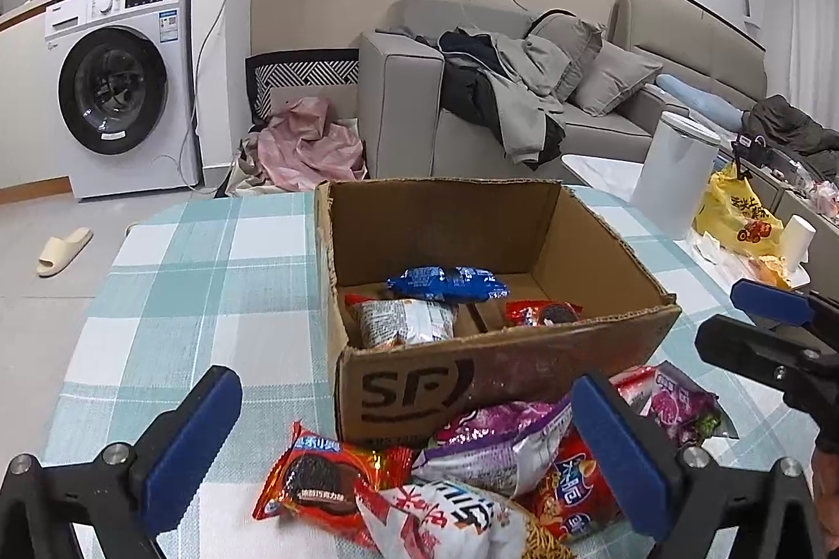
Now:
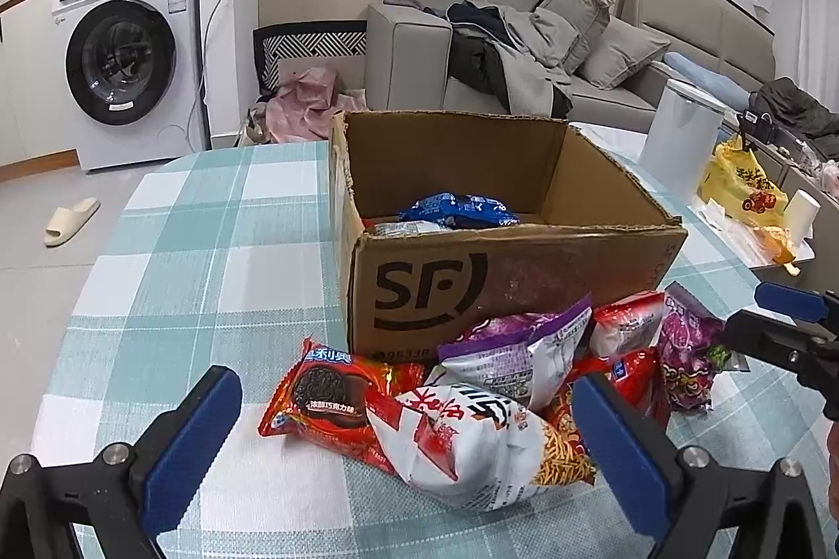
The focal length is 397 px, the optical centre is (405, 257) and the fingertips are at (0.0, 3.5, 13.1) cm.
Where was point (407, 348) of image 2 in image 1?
[396, 435]
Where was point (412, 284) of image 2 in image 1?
[398, 388]
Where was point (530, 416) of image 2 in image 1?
[513, 514]
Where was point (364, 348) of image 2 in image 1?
[353, 437]
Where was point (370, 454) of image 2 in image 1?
[361, 536]
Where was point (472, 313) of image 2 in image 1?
[460, 405]
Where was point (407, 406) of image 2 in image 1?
[393, 505]
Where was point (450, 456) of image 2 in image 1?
out of view
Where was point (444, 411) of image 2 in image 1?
[428, 515]
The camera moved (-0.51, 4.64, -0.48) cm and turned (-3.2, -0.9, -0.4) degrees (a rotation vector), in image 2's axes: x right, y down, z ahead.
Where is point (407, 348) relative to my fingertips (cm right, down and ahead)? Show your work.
Match in image 1: (396, 435)
Lens distortion: too large to triangulate
Depth by eye ≈ 26.7 cm
Right of the camera ≈ 0.2 cm
Down from the camera ≈ 6.3 cm
From the fingertips = (right, down, depth) - fingertips = (0.2, 6.3, 26.7) - (0.0, 3.5, 13.1) = (0.2, 2.8, 13.6) cm
Between the fingers? no
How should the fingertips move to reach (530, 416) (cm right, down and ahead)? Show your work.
Match in image 1: (513, 514)
Lens distortion: too large to triangulate
Depth by eye ≈ 18.4 cm
Right of the camera ≈ 6.4 cm
Down from the camera ≈ 8.2 cm
From the fingertips = (right, down, depth) - fingertips = (6.4, 8.2, 18.4) - (0.0, 3.5, 13.1) = (6.4, 4.7, 5.3) cm
Between the fingers? no
